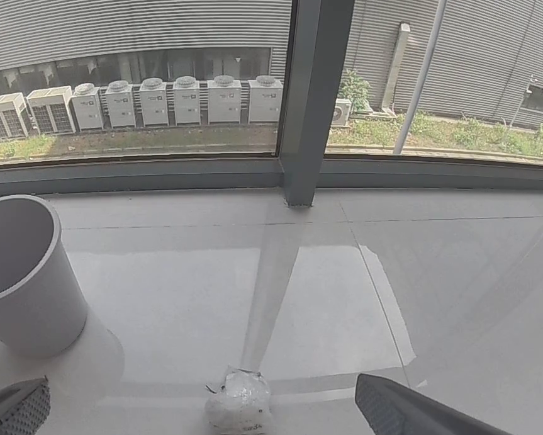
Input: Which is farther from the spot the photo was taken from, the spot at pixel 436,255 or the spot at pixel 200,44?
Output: In terms of distance to the camera, between the spot at pixel 436,255 and the spot at pixel 200,44 the larger belongs to the spot at pixel 436,255.
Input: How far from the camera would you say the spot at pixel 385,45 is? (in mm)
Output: The spot at pixel 385,45 lies at roughly 610mm from the camera.
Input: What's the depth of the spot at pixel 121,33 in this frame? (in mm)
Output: The distance between the lens and the spot at pixel 121,33 is 474mm.
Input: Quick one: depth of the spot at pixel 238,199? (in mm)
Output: The camera sees the spot at pixel 238,199 at a depth of 624mm.
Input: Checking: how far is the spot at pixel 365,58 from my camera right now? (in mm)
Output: The depth of the spot at pixel 365,58 is 632mm.
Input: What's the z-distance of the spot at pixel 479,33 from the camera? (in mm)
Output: The distance between the lens and the spot at pixel 479,33 is 641mm.
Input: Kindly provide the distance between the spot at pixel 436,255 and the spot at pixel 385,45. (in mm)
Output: Between the spot at pixel 436,255 and the spot at pixel 385,45, the distance is 410mm.
